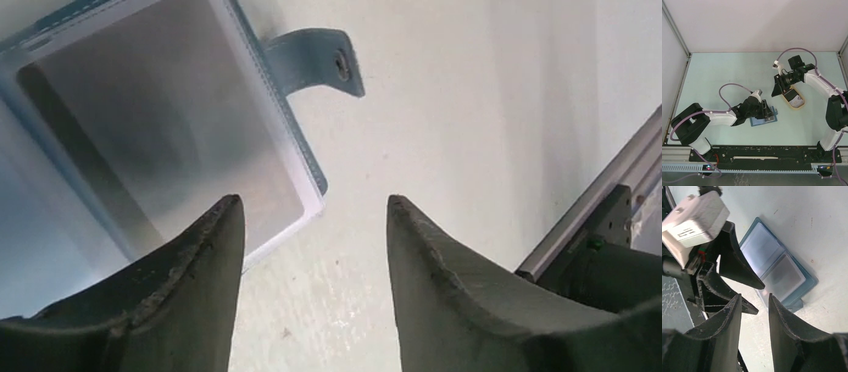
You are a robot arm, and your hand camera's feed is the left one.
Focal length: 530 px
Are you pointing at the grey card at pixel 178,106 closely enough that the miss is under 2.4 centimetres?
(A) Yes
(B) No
B

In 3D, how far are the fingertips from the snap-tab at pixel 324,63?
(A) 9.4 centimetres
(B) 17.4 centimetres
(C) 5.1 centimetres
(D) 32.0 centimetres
C

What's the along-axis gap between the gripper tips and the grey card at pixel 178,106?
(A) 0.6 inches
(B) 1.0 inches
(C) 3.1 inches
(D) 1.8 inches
B

